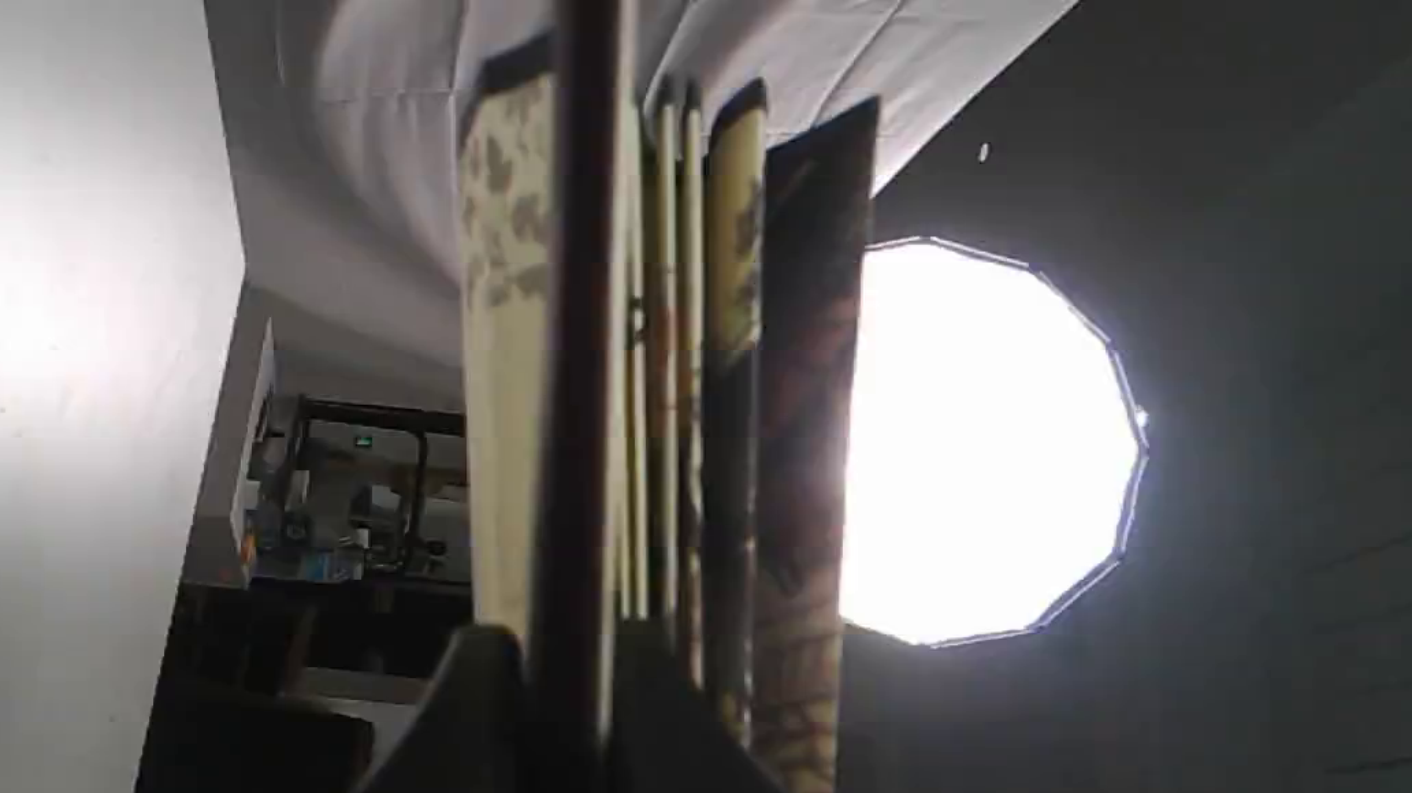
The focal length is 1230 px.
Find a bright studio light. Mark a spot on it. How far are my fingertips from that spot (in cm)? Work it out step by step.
Where the fingertips would meet: pixel (550, 718), depth ≈ 12.2 cm
Bright studio light: pixel (994, 466), depth ≈ 285.7 cm
Forward = object depth - fingertip depth = 285.7 - 12.2 = 273.5 cm
Right of the fingertips ≈ 106.2 cm
Down from the fingertips ≈ 7.8 cm
Distance = √(forward² + right² + down²) = √(273.5² + 106.2² + 7.8²) = 293.5 cm
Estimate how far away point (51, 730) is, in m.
0.387
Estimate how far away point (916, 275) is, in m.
2.952
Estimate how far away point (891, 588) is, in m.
2.939
